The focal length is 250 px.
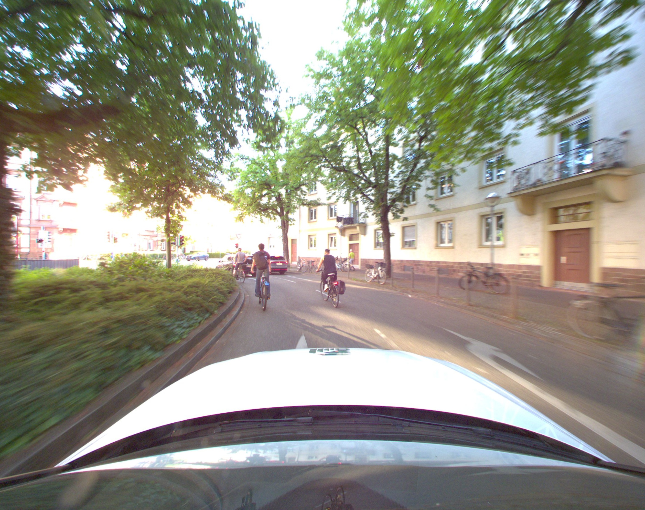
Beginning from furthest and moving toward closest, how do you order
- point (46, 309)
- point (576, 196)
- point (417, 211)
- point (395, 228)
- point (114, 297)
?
point (395, 228), point (417, 211), point (576, 196), point (114, 297), point (46, 309)

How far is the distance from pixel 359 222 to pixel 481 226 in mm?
10815

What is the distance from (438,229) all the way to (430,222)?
0.73 meters

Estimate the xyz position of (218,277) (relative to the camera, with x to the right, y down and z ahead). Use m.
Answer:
(-3.74, 0.79, 9.06)

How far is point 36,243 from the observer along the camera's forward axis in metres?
34.2

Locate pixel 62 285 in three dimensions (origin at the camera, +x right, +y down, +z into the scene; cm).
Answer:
(-576, 68, 561)

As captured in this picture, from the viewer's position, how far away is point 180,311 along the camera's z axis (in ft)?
15.0

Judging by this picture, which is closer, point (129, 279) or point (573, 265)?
point (129, 279)

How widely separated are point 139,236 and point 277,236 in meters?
31.6

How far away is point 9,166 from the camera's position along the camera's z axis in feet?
12.3

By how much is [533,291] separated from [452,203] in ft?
22.0

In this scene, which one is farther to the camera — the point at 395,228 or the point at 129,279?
the point at 395,228

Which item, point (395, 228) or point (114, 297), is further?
point (395, 228)

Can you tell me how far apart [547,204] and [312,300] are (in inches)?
395

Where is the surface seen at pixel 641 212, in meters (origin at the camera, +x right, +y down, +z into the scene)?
(9.41, -1.25, 7.16)

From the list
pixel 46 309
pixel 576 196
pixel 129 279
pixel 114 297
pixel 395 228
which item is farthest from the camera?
pixel 395 228

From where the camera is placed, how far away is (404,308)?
720 cm

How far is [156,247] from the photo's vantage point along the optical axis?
163 ft

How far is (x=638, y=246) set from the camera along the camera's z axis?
23.7ft

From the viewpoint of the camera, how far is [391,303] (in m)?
7.73

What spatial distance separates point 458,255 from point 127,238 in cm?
5115

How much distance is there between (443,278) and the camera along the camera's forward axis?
14017 mm

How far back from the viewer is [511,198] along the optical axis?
36.6 ft
